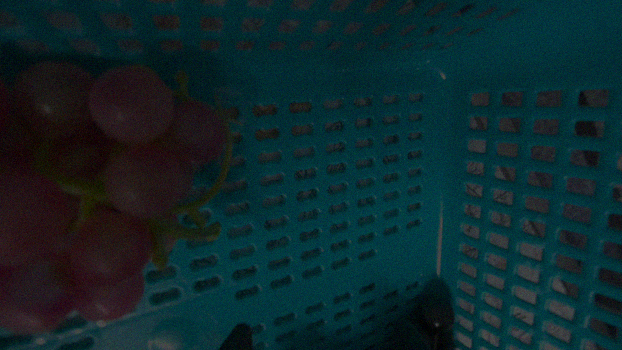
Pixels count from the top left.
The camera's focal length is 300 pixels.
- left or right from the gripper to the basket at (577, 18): Right
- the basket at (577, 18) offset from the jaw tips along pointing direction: 45 millimeters
